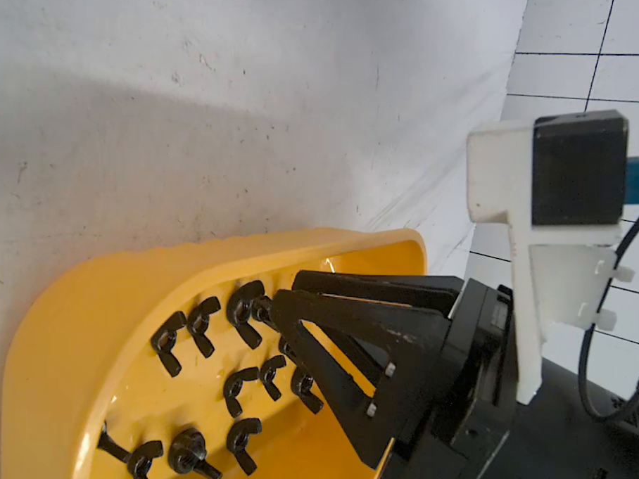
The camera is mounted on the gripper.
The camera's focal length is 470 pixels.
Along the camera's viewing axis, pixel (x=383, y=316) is 20.4 centimetres out.
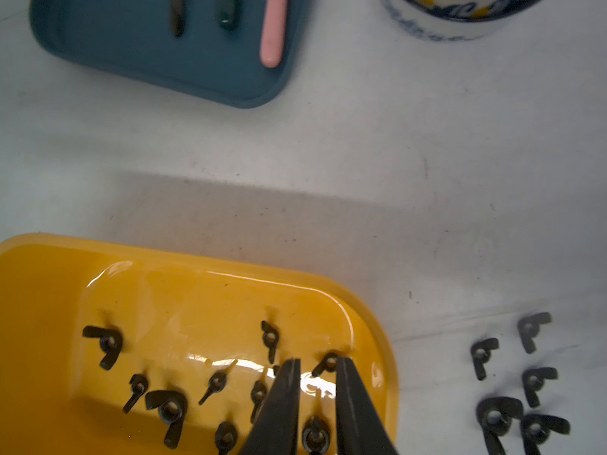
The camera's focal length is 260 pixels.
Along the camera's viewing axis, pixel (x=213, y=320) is 19.1 centimetres out.
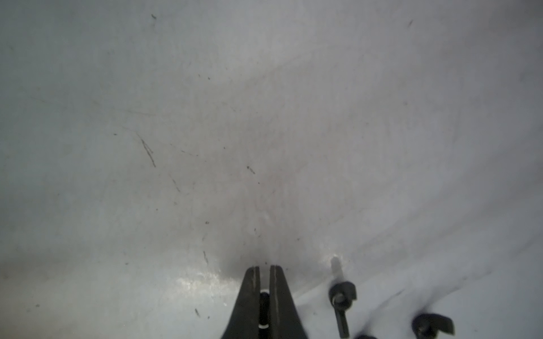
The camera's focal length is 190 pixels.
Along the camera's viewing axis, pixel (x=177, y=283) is 10.2 centimetres out.
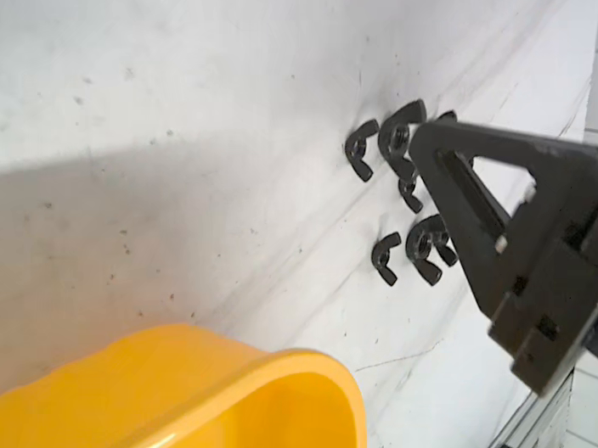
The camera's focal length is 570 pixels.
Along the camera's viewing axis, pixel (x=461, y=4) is 31.6 centimetres out.
